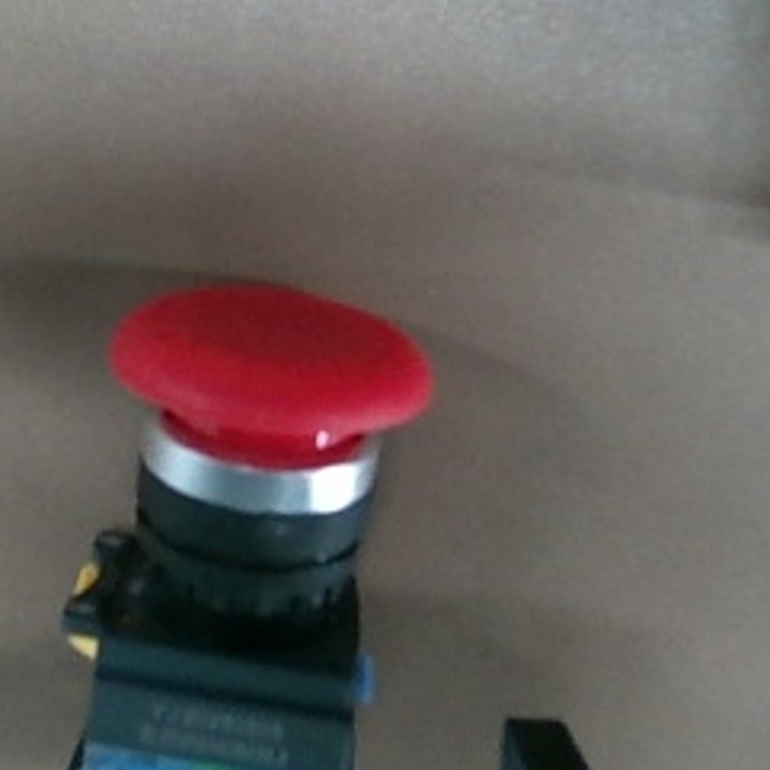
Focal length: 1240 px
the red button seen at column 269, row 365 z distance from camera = 14.3 centimetres
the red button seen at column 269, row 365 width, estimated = 3.7 centimetres
